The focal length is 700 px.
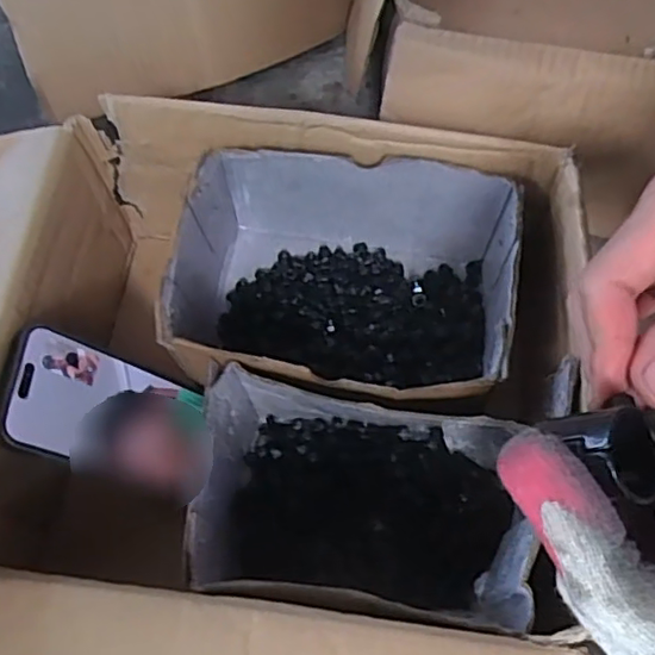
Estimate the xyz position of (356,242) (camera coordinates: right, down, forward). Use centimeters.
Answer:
(2.2, -6.5, 53.1)

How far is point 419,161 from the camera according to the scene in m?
0.448

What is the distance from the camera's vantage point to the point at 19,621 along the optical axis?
301 millimetres

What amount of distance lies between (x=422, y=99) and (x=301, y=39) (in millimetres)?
205

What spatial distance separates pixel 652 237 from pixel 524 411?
0.740 ft

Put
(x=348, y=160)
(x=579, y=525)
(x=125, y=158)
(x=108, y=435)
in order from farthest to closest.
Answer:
1. (x=125, y=158)
2. (x=348, y=160)
3. (x=108, y=435)
4. (x=579, y=525)

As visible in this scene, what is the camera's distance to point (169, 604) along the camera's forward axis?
30.6 cm

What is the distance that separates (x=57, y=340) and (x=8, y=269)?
47mm

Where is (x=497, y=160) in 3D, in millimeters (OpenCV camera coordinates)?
(109, -108, 448)

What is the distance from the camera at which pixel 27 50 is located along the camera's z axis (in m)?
0.566

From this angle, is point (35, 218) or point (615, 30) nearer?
point (35, 218)

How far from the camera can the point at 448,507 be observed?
43.1 centimetres

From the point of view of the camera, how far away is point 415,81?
0.491 m

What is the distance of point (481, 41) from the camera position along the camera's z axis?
48.1 cm

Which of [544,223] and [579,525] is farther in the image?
[544,223]

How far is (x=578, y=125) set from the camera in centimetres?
49.7

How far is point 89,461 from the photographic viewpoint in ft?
1.283

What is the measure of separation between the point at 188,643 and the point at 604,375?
203mm

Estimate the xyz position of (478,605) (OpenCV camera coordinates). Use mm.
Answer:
(88, 163, 408)

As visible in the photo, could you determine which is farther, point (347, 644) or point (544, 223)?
point (544, 223)

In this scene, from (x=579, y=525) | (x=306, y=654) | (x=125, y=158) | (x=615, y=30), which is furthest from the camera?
(x=615, y=30)

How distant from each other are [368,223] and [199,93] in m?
0.235

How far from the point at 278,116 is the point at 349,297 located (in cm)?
13.4
